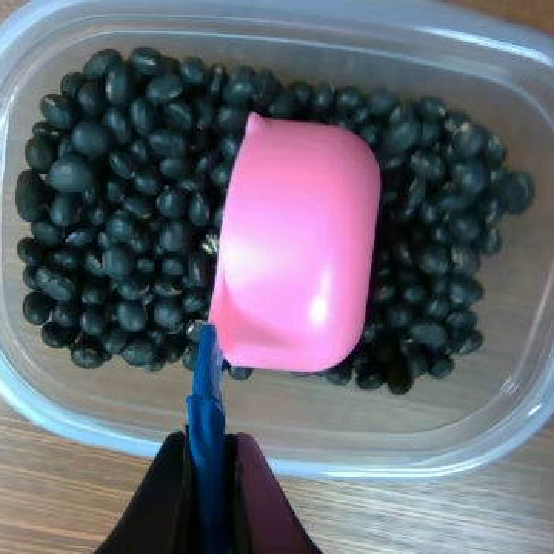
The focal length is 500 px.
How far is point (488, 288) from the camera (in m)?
0.197
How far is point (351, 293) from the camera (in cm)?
13.4
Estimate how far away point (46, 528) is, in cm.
23.2
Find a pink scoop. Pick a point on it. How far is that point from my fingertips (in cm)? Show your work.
Where the fingertips would meet: at (210, 459), depth ≈ 9.5 cm
Pink scoop: at (303, 193), depth ≈ 12.7 cm
Forward = object depth − fingertip depth = 12.7 − 9.5 = 3.2 cm
Right of the fingertips ≈ 2.4 cm
Down from the fingertips ≈ -5.6 cm
Straight-line distance = √(forward² + right² + down²) = √(3.2² + 2.4² + (-5.6)²) = 6.9 cm
